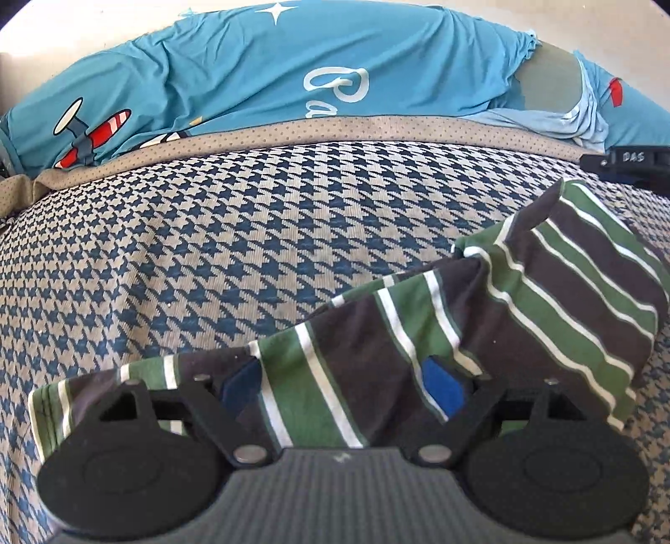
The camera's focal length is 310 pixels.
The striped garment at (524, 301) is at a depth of 6.7 inches.
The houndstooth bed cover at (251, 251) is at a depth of 8.5 inches.
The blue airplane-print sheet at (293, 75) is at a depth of 11.8 inches.
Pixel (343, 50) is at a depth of 11.2 inches.
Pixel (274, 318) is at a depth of 7.3 inches.
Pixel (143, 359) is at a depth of 6.2 inches.
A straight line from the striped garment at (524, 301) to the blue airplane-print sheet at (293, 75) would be 13.1 inches long.
